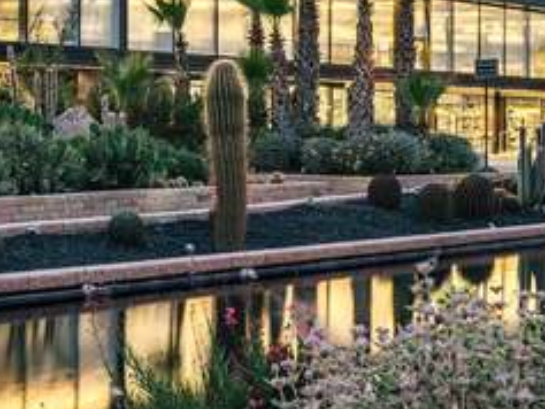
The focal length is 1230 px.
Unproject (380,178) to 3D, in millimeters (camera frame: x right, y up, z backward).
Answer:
(1946, 495, -22959)

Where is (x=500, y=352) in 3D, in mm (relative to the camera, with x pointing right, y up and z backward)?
(683, -448, -3887)

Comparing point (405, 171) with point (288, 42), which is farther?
point (288, 42)

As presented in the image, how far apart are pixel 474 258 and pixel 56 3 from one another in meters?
18.1

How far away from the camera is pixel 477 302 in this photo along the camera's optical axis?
4.18 m

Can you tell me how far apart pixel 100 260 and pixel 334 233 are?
5293 mm

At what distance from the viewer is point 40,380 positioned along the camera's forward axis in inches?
364

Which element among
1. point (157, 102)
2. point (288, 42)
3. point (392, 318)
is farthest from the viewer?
point (288, 42)

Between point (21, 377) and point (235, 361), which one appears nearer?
point (235, 361)

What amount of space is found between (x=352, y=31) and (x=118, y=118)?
69.1ft

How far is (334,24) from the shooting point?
146ft

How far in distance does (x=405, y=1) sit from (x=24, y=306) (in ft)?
82.2

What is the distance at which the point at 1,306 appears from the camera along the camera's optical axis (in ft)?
43.6

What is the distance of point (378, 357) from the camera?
4314 mm

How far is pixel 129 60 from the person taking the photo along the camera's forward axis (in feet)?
92.8

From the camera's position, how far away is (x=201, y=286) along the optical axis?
1549cm

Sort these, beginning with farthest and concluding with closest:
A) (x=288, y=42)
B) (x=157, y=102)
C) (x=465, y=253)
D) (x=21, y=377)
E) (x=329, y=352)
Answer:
(x=288, y=42), (x=157, y=102), (x=465, y=253), (x=21, y=377), (x=329, y=352)

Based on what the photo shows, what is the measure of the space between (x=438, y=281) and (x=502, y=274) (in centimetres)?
134

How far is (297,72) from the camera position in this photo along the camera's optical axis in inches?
1356

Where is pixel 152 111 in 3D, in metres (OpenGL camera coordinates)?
(-2.76, 2.15, -28.26)

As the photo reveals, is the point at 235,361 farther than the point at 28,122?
No

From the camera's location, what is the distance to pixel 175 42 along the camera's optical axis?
34634 millimetres

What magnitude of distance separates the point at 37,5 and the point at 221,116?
59.5ft
